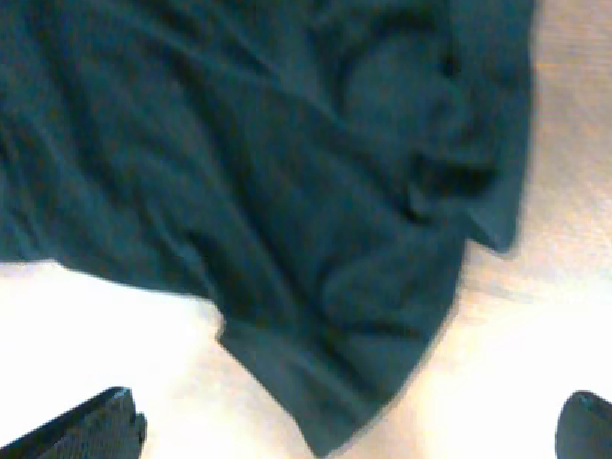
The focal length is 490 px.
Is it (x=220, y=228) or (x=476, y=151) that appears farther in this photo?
(x=220, y=228)

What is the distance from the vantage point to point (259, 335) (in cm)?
40.7

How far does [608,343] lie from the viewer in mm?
331

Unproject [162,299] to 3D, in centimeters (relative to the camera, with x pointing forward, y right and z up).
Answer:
(45.0, -12.8, -6.4)

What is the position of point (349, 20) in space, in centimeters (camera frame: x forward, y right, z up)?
(36.7, 3.4, 15.8)

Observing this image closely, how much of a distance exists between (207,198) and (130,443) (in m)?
0.335

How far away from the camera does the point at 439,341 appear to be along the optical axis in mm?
372

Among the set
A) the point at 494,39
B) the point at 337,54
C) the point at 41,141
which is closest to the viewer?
the point at 494,39

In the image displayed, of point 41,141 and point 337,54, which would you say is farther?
point 41,141

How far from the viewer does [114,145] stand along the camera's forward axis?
0.446 metres

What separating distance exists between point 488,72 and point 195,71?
0.772 ft

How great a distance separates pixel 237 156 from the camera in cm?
41.0

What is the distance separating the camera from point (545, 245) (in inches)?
13.35

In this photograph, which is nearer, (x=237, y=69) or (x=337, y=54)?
(x=337, y=54)

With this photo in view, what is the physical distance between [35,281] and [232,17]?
1.041ft

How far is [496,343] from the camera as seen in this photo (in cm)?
35.8

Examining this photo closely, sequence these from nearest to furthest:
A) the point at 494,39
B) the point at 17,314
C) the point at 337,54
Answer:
1. the point at 494,39
2. the point at 337,54
3. the point at 17,314

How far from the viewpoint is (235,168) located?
41.2cm

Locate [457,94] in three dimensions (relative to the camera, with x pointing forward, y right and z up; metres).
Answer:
(0.344, 0.110, 0.097)

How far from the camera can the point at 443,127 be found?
0.350m

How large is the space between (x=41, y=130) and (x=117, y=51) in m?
0.108

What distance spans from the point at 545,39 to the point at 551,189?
0.105 meters

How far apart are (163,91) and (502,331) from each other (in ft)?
1.111
